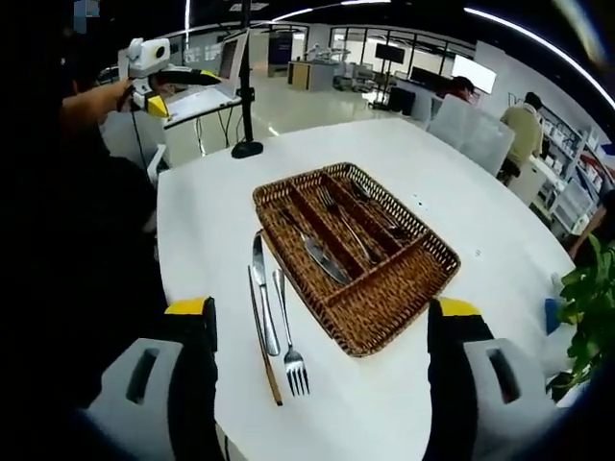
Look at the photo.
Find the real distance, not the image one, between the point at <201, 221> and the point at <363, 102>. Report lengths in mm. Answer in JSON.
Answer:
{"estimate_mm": 4845}
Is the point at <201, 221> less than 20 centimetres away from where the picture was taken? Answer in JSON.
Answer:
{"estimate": false}
